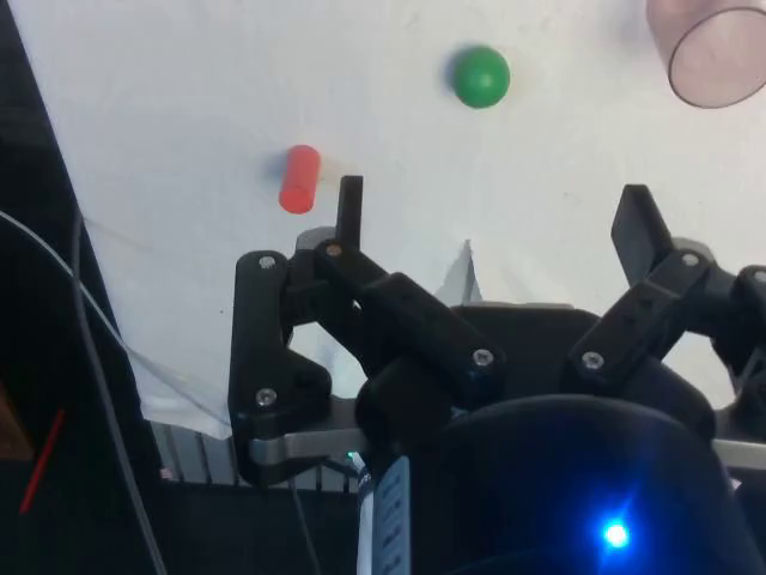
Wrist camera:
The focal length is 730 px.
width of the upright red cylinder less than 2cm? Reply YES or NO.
NO

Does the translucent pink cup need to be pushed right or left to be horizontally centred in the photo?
left

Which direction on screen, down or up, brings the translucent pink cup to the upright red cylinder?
down

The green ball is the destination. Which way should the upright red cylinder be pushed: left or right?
right

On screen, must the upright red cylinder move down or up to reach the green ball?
up

